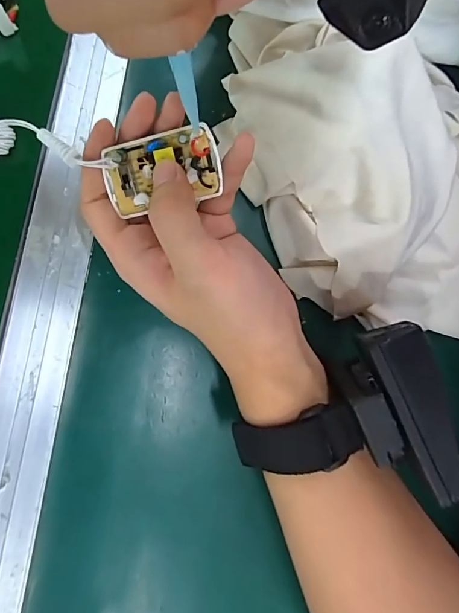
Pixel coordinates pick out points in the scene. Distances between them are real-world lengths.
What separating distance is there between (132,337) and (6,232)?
0.421 feet

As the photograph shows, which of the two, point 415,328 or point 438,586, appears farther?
point 438,586

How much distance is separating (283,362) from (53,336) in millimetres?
133

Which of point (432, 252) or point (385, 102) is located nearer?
point (385, 102)

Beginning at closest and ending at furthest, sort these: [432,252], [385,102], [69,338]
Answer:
[385,102] < [69,338] < [432,252]

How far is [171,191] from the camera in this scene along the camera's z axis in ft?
0.538

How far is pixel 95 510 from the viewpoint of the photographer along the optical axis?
0.794 ft

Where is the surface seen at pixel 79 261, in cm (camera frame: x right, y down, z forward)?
(-9.4, -3.1, 23.3)

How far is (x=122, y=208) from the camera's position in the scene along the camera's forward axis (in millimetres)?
199

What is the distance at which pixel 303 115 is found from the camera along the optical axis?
20.5 centimetres

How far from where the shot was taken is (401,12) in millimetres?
128

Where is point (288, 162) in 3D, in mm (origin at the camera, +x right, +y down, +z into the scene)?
(33, -85, 221)

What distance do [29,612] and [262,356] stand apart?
7.21 inches

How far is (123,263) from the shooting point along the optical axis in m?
0.192

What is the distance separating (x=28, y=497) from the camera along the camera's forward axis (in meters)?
0.232

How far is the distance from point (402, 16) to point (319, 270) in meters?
0.143

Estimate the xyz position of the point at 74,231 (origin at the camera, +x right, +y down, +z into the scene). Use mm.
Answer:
(-98, -50, 233)

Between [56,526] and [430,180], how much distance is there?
27.5 cm

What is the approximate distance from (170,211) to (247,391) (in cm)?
9.5

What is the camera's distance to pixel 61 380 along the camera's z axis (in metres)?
0.232

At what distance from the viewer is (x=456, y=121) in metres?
0.261

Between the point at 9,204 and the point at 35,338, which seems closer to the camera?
the point at 35,338

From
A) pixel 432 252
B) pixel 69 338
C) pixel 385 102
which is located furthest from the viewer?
pixel 432 252
